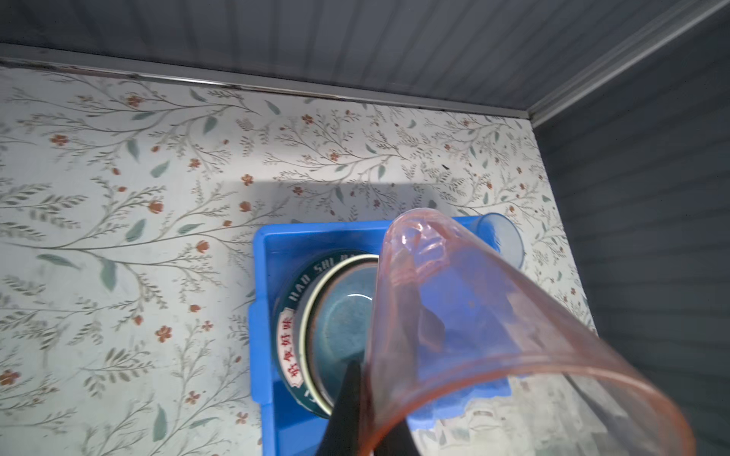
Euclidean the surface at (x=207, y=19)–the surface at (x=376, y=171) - 31.6 centimeters.
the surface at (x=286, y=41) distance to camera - 40.4 centimeters.
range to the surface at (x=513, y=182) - 60.9 centimeters.
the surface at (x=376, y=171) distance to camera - 47.4 centimeters.
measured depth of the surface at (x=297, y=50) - 42.2 centimeters.
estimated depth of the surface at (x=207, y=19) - 35.1 centimeters.
